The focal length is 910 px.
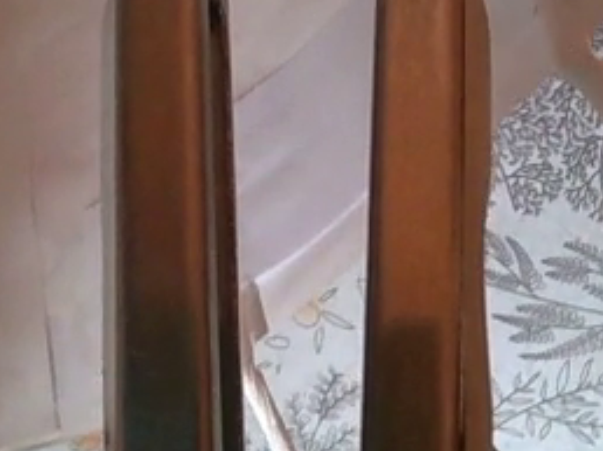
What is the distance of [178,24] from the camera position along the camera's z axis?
0.256 feet

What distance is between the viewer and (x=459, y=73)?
7.8cm

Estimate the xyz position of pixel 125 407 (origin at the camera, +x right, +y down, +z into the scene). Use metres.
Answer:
(-0.014, 0.014, 0.073)

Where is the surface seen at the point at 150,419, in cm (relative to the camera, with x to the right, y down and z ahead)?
(-1.2, 1.5, 7.3)

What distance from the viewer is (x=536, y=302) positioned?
0.860ft

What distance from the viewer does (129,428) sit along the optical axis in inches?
2.86

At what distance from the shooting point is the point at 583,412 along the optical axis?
261 mm

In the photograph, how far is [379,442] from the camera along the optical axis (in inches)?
2.85

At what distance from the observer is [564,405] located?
26.3cm

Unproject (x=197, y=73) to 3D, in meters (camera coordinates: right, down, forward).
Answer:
(-0.009, -0.013, 0.078)

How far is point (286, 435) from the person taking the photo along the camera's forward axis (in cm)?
30.0

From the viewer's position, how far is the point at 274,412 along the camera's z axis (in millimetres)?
299
